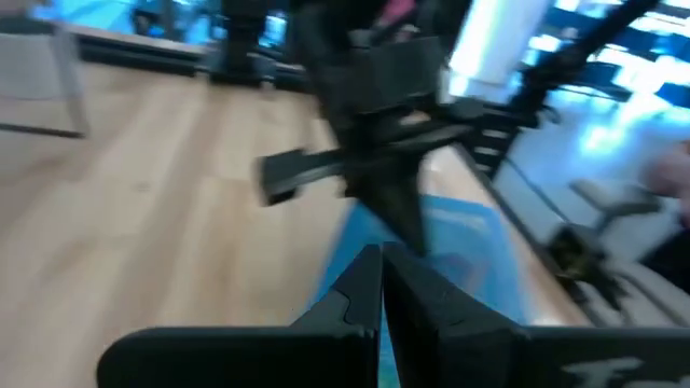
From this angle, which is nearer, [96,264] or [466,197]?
[96,264]

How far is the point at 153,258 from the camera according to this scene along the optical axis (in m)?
0.282

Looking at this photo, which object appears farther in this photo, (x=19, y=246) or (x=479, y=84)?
(x=479, y=84)

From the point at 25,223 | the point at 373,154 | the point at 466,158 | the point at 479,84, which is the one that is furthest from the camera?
the point at 479,84

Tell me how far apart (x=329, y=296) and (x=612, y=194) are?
0.856 metres

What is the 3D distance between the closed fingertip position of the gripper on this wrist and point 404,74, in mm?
137

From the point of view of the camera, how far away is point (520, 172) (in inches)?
100.43

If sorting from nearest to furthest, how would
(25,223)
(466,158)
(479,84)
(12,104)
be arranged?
(25,223) < (12,104) < (466,158) < (479,84)

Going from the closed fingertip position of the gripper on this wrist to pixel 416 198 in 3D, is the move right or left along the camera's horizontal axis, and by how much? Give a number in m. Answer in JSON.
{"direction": "right", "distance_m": 0.039}

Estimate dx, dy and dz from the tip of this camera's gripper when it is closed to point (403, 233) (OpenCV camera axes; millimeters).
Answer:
(29, 7, 139)

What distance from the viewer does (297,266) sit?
306mm

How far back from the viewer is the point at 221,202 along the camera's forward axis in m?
0.354

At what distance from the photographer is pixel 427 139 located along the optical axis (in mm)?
259

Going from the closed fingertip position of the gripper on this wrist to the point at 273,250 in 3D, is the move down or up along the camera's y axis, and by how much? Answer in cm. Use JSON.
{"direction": "down", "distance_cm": 2.9}

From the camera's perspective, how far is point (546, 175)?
2.594 meters

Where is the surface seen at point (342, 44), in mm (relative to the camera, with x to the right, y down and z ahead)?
(-5, -111, 253)

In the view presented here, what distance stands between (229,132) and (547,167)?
2820mm

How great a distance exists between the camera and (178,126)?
1.489 ft

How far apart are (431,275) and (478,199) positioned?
41.4 cm

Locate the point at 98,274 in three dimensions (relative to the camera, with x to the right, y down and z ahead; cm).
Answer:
(-18.7, 5.8, 25.9)

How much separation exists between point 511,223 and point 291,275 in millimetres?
288

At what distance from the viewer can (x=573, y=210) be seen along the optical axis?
2247mm

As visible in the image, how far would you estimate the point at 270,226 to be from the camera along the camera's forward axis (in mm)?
340

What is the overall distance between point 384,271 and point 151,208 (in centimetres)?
30.5

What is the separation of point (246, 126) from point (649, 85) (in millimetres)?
4518

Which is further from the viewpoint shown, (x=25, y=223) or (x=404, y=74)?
(x=25, y=223)

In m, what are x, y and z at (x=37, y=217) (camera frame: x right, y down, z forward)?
(-0.260, 0.017, 0.289)
